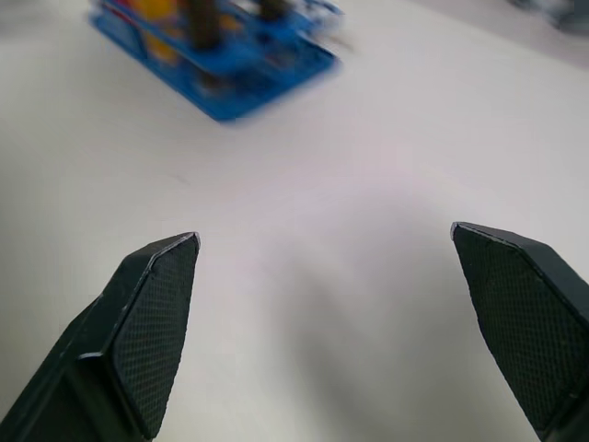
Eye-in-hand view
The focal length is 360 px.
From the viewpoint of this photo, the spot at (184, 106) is 293 mm away.
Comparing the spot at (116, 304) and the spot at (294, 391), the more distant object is the spot at (294, 391).
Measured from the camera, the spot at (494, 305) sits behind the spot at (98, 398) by 24 mm.
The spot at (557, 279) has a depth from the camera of 66 mm.
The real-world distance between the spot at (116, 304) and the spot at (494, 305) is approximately 79 mm.
